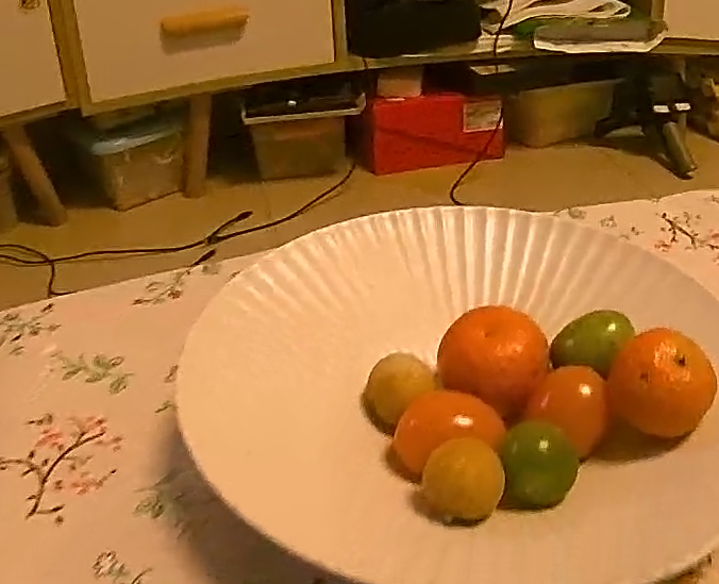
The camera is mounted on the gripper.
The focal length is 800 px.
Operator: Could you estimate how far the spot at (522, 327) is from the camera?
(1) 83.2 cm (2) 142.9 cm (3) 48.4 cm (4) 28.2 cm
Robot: 4
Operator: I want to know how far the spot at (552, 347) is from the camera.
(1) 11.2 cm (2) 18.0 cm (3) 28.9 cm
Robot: 3
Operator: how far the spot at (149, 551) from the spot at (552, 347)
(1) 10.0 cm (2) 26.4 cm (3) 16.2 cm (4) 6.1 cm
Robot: 3
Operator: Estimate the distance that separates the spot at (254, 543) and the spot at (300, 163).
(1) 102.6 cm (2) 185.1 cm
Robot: 1
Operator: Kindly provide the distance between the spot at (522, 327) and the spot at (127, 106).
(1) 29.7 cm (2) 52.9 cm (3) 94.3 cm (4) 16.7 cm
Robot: 3
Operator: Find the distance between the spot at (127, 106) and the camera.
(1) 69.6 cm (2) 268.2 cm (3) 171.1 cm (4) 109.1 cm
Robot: 4
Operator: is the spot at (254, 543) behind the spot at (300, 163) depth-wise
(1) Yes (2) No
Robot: 2
